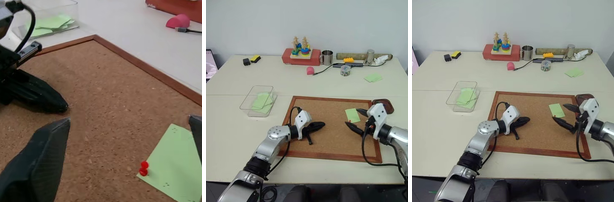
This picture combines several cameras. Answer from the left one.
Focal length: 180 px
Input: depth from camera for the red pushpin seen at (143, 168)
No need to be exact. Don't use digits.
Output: Fifteen centimetres
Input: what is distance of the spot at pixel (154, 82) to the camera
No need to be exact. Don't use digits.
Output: Twenty-six centimetres
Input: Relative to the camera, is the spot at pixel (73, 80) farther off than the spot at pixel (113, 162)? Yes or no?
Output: Yes
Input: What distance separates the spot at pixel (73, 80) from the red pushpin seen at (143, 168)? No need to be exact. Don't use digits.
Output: Sixteen centimetres
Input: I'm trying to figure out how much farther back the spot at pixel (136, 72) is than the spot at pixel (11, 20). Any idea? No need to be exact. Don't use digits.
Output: Eight centimetres
